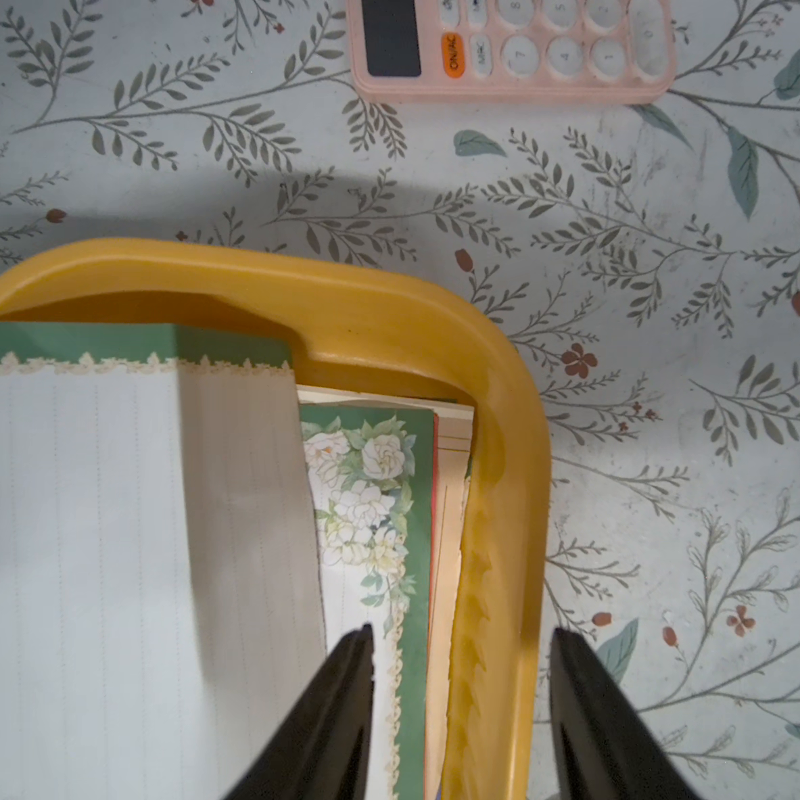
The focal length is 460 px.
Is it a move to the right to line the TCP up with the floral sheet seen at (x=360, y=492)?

Nope

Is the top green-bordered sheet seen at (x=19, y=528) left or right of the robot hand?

left

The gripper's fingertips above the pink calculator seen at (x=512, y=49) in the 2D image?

Nope

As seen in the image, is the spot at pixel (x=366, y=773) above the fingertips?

Nope

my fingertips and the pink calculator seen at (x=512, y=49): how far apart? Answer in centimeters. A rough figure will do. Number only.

21

